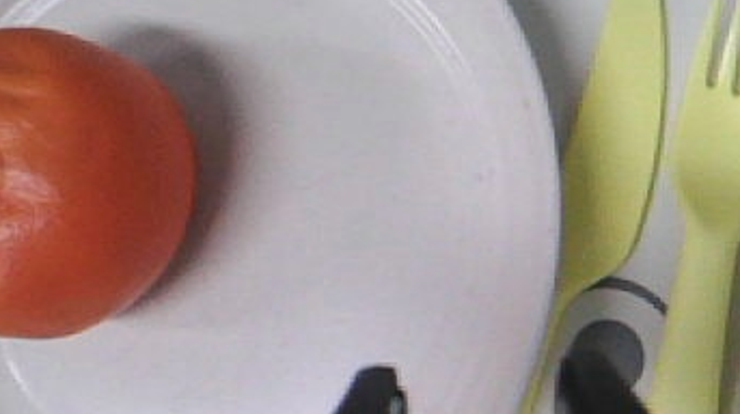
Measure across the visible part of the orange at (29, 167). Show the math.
Actual size ≈ 6.8 cm
Edges: (29, 29), (29, 337)
Apparent size = 337 - 29 = 308 px
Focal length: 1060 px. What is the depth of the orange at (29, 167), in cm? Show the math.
Distance = focal length * actual size / apparent size = 1060 * 6.8 / 308 = 23.4 cm
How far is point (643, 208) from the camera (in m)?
0.245
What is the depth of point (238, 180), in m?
0.273
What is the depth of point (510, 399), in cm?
22.8
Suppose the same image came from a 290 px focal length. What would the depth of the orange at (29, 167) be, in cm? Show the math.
Distance = focal length * actual size / apparent size = 290 * 6.8 / 308 = 6.4 cm
